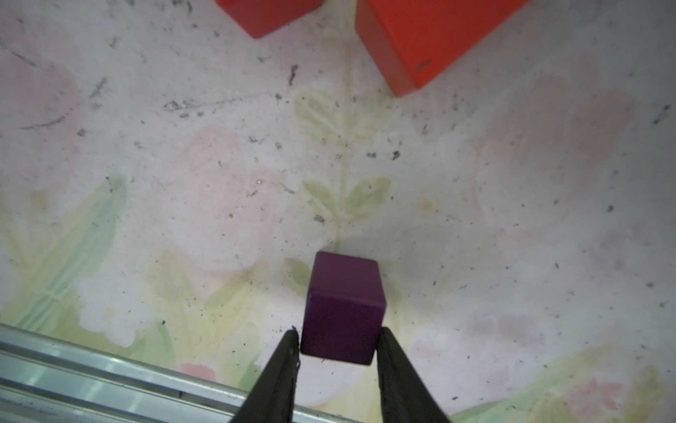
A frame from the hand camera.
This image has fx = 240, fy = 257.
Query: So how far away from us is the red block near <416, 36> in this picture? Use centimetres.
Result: Approx. 6.2 cm
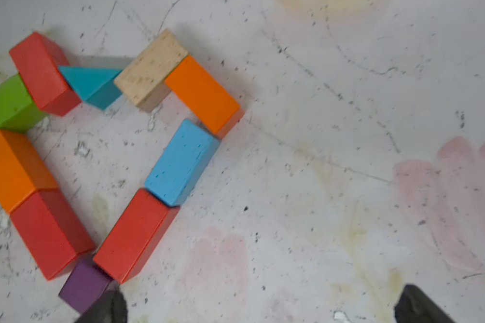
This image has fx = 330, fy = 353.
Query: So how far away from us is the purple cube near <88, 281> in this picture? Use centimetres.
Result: Approx. 23.9 cm
